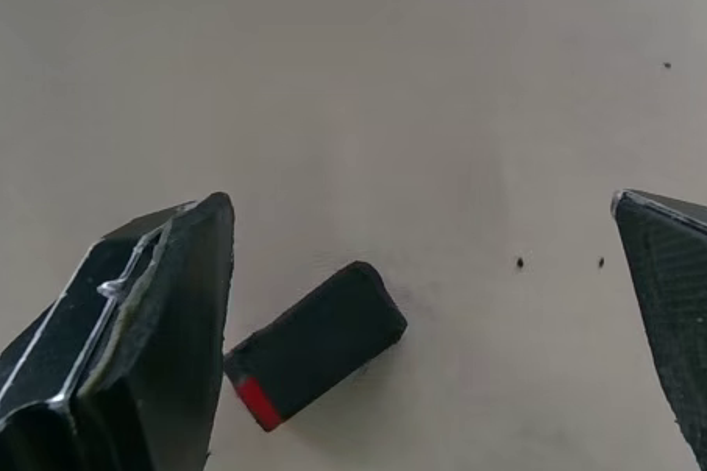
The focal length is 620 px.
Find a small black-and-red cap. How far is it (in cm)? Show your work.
Position in the image: (316, 340)
Opposite edges: (238, 398), (387, 292)
Size in the image = √((387 − 238)² + (398 − 292)²) = 183 px
Actual size ≈ 3.3 cm
Distance from the camera = focal length × actual size ÷ size in the image = 620 × 3.3 ÷ 183 = 11.2 cm
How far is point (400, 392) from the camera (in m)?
0.12
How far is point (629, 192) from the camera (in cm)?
9.8
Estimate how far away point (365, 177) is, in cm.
12.9
